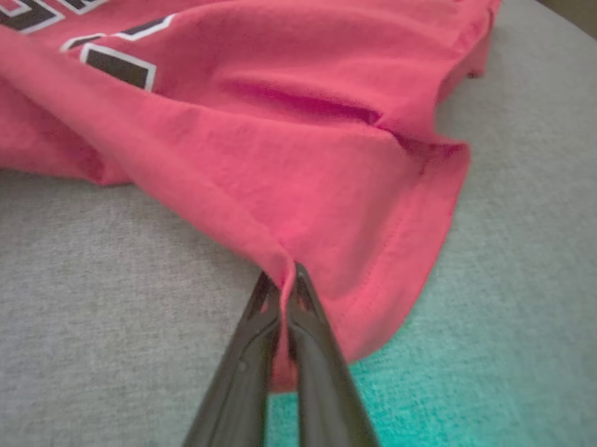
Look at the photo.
Prompt: Which lies at the greater depth: the point at column 168, row 193 or the point at column 380, row 50?
Response: point at column 380, row 50

Prompt: Which lies at the greater depth: the point at column 462, row 225 or the point at column 114, row 325?
Response: point at column 462, row 225

Prompt: If you measured straight from the point at column 84, row 277 to the point at column 462, row 225 with a ruler, what would you get (cm)? No need to be exact. Digits only.
Response: 14

Prompt: What's the length of the vector from the point at column 82, row 421 to the point at column 114, row 325 (cm)? No need to be exact. Digits only.
Response: 3

Prompt: Please estimate how far the point at column 380, row 50 lies from the point at column 440, row 429. Report lengths in cm. No need to be exact. Digits only.
Response: 15

Prompt: The point at column 84, row 277 is how far from the camera (cm)? No need to be exact. Digits only.
Response: 10

Prompt: Quick one: depth of the point at column 82, row 421 (cm)? No need to be exact. Digits only.
Response: 8

